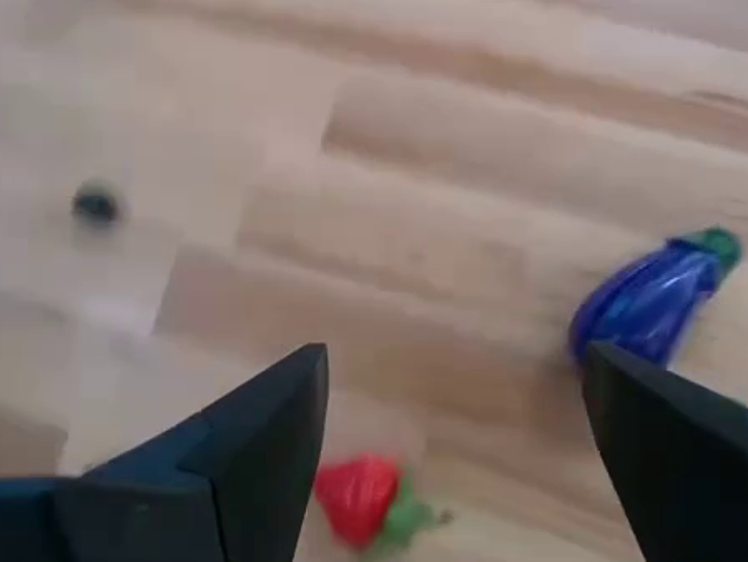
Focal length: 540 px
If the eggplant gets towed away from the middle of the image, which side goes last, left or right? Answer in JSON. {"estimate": "left"}
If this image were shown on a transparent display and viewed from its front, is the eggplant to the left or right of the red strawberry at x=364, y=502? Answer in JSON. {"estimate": "right"}
